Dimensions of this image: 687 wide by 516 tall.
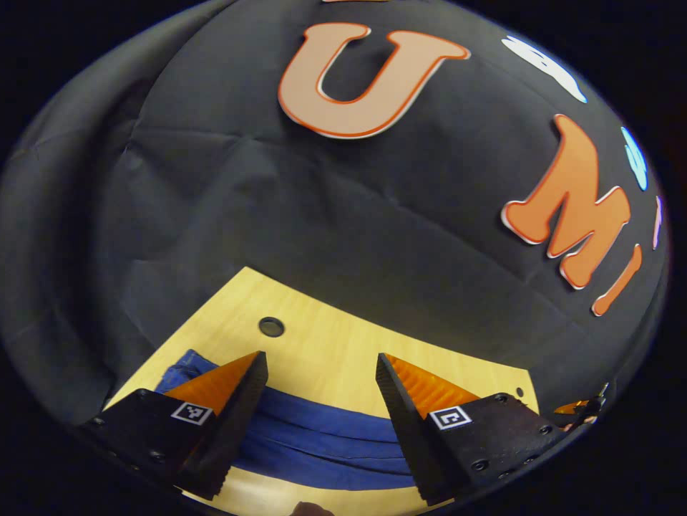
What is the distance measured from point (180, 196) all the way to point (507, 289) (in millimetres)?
758

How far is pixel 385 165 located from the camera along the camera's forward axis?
12.95 inches

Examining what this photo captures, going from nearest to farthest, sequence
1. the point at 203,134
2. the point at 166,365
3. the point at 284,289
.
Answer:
the point at 166,365, the point at 203,134, the point at 284,289

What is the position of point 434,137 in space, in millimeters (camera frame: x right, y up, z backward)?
(140, 204, -280)

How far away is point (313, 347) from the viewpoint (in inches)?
17.19

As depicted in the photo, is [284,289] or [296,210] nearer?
[296,210]

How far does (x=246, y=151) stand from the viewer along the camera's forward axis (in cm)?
35.5

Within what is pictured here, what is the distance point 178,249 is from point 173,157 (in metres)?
0.272

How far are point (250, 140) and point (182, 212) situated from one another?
0.255m

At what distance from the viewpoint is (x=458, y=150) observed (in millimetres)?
282

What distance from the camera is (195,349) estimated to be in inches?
12.12

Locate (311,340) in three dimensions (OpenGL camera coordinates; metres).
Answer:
(-0.065, -0.196, -0.452)

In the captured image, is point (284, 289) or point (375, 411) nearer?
point (375, 411)

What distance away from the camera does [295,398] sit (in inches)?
12.26

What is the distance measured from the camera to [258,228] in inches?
18.07

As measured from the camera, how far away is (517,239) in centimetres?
33.2

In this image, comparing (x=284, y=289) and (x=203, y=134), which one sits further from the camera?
(x=284, y=289)

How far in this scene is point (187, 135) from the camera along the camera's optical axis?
0.313 metres

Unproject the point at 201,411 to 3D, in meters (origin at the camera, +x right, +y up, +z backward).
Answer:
(-0.054, -0.068, -0.057)

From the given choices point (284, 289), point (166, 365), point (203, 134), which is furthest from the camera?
point (284, 289)

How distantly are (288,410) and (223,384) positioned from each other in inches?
11.17

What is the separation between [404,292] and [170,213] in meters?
0.580

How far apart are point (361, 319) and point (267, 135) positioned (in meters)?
0.513
